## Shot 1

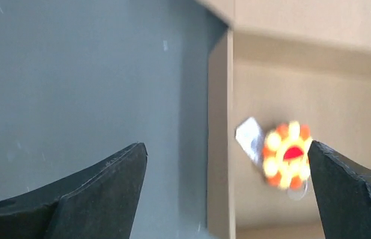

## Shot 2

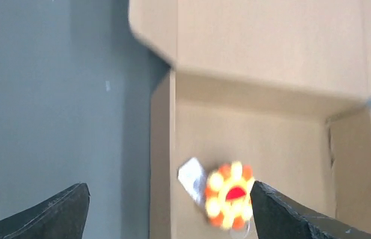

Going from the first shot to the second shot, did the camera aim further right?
yes
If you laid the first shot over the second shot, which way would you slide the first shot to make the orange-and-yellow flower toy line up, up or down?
down
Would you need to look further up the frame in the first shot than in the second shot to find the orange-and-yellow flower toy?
yes
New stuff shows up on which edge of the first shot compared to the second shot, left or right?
left
